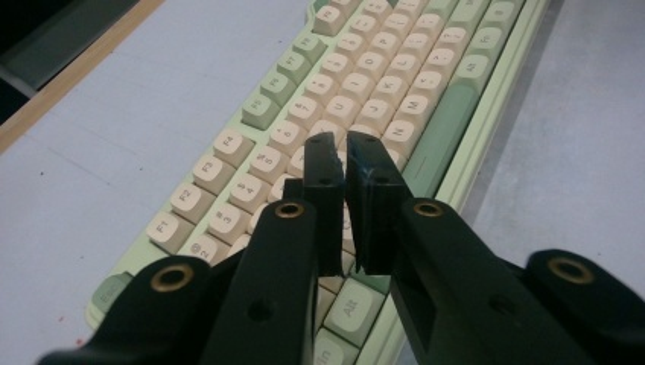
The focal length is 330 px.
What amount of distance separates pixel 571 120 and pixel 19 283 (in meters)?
0.360

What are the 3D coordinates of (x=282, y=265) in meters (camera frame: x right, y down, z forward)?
(-0.008, 0.015, 0.061)

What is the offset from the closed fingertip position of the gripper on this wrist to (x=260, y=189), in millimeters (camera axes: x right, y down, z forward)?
(-36, 8, 61)

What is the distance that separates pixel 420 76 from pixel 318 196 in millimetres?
131

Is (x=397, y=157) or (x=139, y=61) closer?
(x=397, y=157)

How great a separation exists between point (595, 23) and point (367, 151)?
21.3cm

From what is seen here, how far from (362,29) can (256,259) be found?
19.0 cm

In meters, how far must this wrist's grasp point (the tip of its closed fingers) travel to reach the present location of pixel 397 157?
0.063

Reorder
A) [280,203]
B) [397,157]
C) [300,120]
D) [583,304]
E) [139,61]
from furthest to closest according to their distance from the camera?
[139,61]
[300,120]
[397,157]
[280,203]
[583,304]

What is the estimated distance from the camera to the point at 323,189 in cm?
8.5

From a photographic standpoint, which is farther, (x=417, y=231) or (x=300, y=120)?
(x=300, y=120)

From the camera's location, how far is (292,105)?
0.191 meters

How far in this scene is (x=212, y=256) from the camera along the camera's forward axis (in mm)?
155

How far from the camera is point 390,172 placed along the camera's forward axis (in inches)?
3.54

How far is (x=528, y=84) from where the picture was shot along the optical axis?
199 millimetres

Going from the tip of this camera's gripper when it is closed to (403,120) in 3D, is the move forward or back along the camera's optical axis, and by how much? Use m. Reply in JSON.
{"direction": "forward", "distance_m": 0.064}

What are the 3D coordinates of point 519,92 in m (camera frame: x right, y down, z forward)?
(0.118, -0.055, 0.198)

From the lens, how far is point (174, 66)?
0.312 metres

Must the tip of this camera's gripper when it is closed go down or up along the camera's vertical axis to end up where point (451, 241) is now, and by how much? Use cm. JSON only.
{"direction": "down", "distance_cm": 1.7}

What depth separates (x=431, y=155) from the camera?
0.520 ft

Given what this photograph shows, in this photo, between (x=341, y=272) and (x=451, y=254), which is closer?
(x=451, y=254)

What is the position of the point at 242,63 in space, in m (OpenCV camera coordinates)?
(-0.070, -0.104, 0.287)

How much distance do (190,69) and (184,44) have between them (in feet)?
0.149

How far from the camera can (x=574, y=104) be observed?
184 mm

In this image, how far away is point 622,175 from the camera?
158mm

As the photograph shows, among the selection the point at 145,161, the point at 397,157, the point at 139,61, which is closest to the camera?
the point at 397,157

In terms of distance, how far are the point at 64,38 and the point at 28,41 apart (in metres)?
0.123
